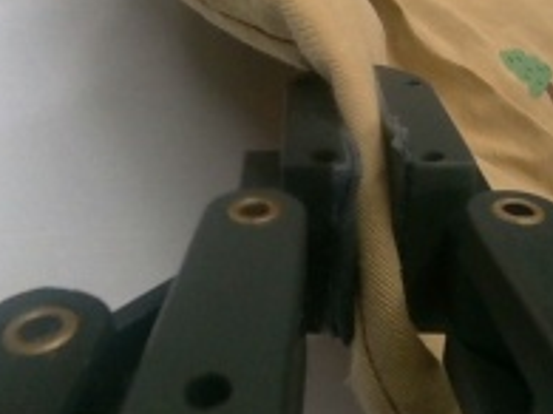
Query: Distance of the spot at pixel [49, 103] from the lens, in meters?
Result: Estimated at 0.182 meters.
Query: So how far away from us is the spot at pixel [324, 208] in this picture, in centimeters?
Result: 9.1 centimeters from the camera.
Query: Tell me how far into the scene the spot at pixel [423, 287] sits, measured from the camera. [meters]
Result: I'd estimate 0.092 meters.
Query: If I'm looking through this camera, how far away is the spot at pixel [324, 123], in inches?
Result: Roughly 4.0 inches from the viewpoint.
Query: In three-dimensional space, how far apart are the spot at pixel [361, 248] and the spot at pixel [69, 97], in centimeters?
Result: About 12.3 centimeters.
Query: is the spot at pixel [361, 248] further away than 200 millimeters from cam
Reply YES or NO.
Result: NO.
